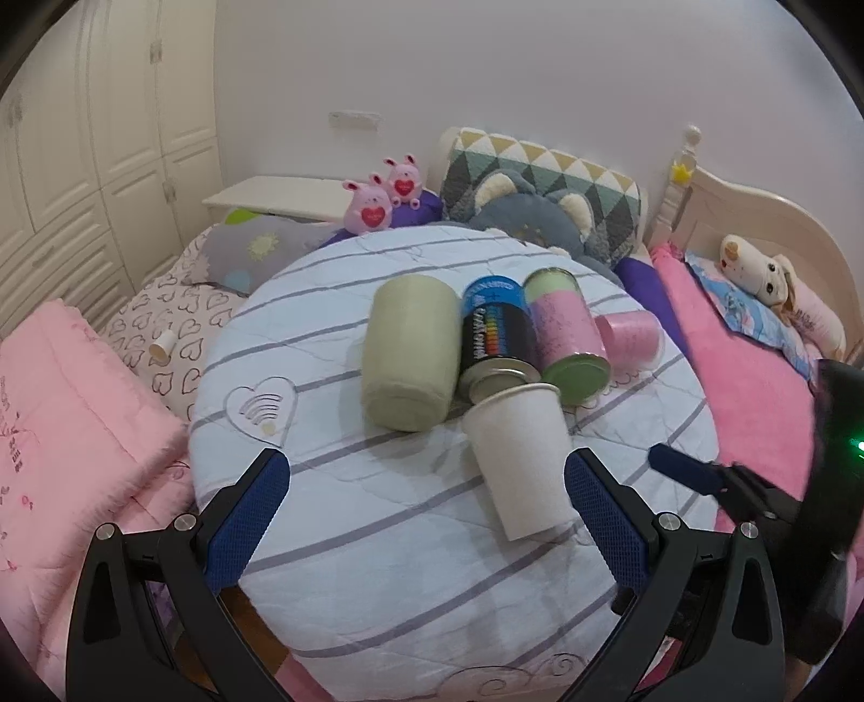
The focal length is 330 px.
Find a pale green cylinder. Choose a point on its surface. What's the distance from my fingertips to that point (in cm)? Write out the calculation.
Where the fingertips would meet: pixel (424, 441), depth ≈ 13.1 cm
Pale green cylinder: pixel (412, 347), depth ≈ 22.3 cm
Ahead = object depth - fingertip depth = 22.3 - 13.1 = 9.2 cm
Right of the fingertips ≈ -0.9 cm
Down from the fingertips ≈ -4.0 cm
Total distance = sqrt(ahead^2 + right^2 + down^2) = sqrt(9.2^2 + (-0.9)^2 + (-4.0)^2) = 10.1 cm
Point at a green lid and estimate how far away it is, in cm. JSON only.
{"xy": [580, 376], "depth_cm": 24.9}
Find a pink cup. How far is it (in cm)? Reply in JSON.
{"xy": [634, 339], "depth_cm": 28.1}
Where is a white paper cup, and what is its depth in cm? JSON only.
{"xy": [517, 430], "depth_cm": 18.9}
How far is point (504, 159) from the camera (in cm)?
91.9
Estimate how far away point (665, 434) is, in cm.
25.8
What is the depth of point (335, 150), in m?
1.243
